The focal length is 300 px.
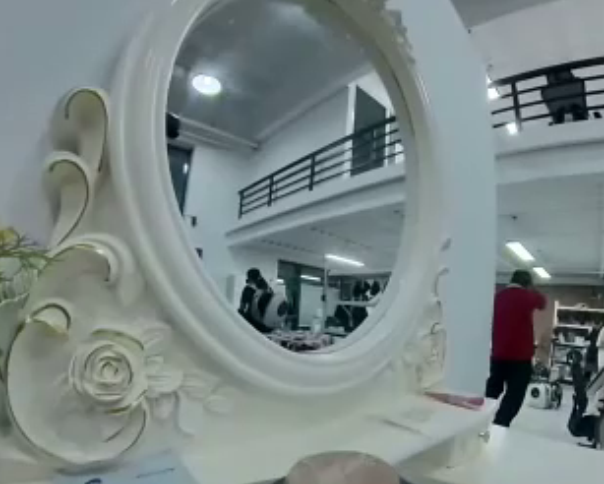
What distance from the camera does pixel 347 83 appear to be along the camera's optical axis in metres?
4.40

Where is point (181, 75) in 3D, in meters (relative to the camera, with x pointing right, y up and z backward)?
(-1.776, 2.556, -4.379)

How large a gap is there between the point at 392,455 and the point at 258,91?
519.0 cm

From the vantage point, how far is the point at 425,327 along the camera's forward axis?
1.661ft

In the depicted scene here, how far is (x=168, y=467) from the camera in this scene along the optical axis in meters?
0.20

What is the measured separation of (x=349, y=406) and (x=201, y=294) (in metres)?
0.26

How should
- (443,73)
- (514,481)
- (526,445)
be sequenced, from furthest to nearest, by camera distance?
(443,73), (526,445), (514,481)

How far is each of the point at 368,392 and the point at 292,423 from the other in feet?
0.47

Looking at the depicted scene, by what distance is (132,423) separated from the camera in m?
0.20

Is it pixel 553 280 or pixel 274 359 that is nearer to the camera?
pixel 274 359

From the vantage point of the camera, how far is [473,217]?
76.3cm

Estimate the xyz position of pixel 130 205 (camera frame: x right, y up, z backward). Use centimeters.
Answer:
(-13.8, 3.5, -23.5)

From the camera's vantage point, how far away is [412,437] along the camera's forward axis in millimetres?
296

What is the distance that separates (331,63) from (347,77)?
32.6cm

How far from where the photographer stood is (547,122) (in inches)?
100.66

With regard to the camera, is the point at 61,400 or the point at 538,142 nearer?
the point at 61,400

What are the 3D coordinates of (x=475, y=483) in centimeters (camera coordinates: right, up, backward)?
(25.7, -33.9, -29.3)

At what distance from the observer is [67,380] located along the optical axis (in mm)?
181

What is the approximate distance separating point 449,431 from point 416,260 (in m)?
0.30

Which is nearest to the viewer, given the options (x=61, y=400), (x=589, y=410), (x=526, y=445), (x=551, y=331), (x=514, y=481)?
(x=61, y=400)

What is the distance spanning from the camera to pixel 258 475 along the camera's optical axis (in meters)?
0.20

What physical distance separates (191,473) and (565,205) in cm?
385.7

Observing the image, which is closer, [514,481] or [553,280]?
[514,481]
